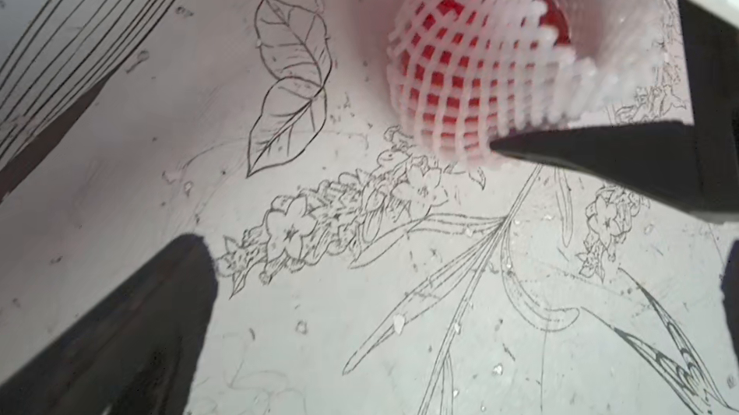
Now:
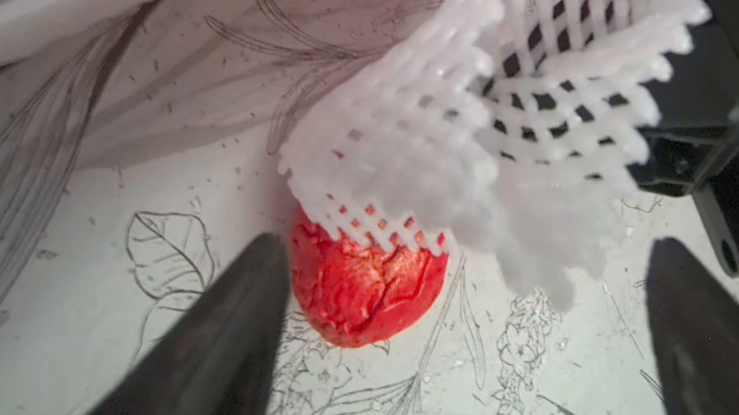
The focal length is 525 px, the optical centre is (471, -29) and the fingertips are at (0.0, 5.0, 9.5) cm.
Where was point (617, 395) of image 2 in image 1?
[694, 291]
